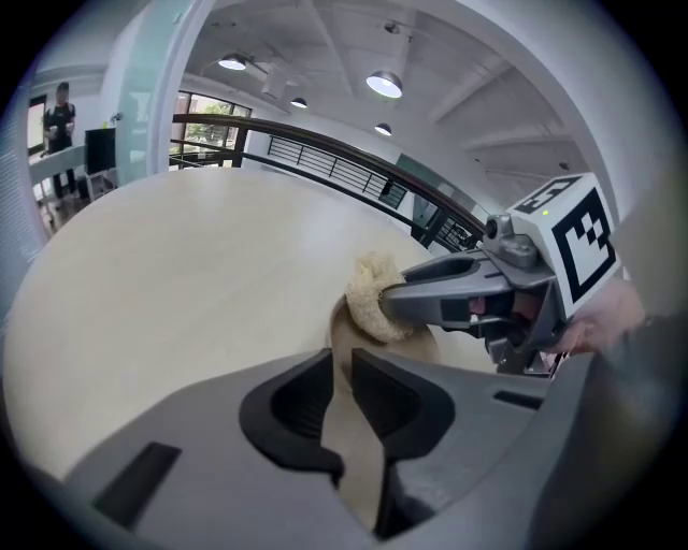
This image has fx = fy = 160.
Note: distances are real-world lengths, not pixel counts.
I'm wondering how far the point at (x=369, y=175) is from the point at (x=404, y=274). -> roughly 5671 millimeters
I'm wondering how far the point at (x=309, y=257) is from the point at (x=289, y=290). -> roughly 80 millimeters
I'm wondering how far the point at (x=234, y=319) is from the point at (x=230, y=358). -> roughly 38 millimeters
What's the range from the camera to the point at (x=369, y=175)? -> roughly 4808 millimeters
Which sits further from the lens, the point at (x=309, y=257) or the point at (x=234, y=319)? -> the point at (x=309, y=257)
